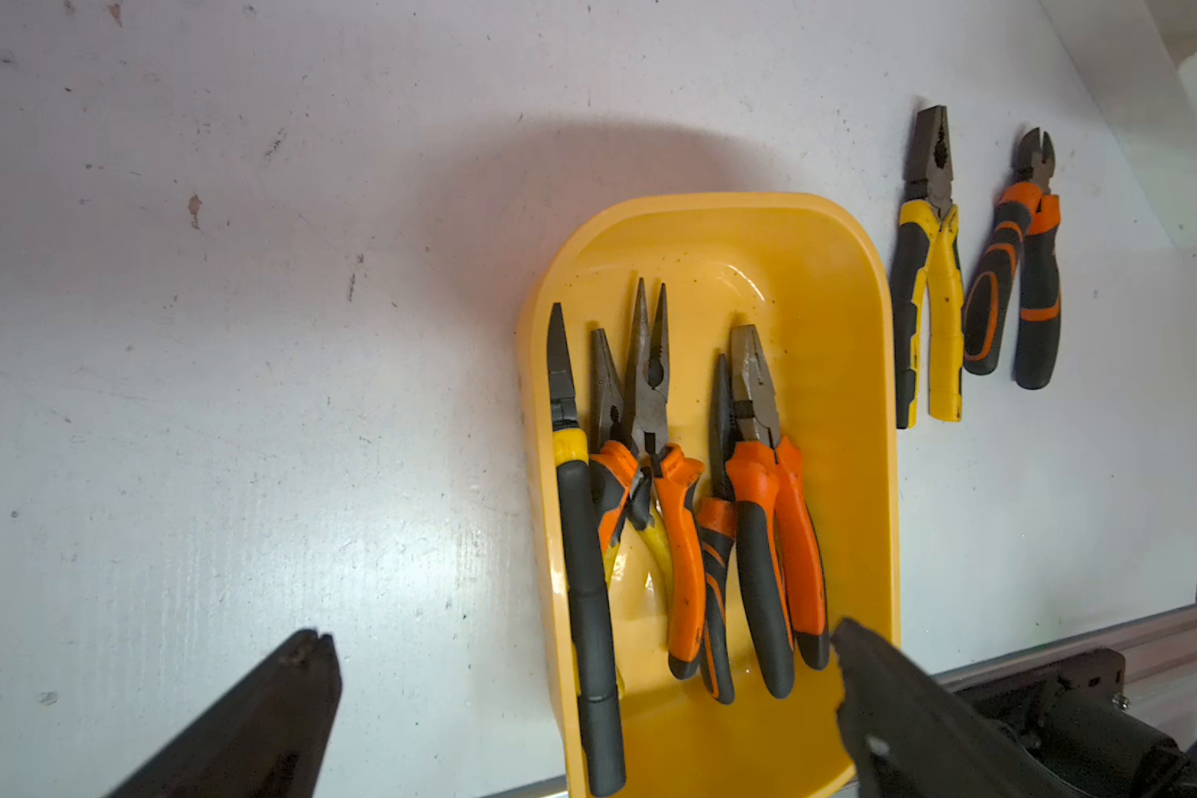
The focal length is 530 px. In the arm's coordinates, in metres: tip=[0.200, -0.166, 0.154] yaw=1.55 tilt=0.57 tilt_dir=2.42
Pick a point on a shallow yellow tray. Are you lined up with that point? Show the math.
Shallow yellow tray: at (774, 262)
Spot straight below the gripper: (450, 474)
Offset right in the picture ≈ 0.154 m
Offset up in the picture ≈ 0.089 m
Picture right, in the arm's axes = (cos(yaw), sin(yaw)) = (cos(1.55), sin(1.55)) = (0.021, 1.000)
Picture up, in the arm's axes = (-sin(yaw), cos(yaw)) = (-1.000, 0.021)
Move = offset right × picture right + offset up × picture up = 0.154 × (0.021, 1.000) + 0.089 × (-1.000, 0.021) = (-0.086, 0.156) m
New position = tip + move = (0.200, -0.166) + (-0.086, 0.156) = (0.114, -0.010) m
Length of the move = √((-0.086)² + 0.156²) = 0.178 m
Lined up (within 0.02 m)? 0.178 ≥ 0.02, so no
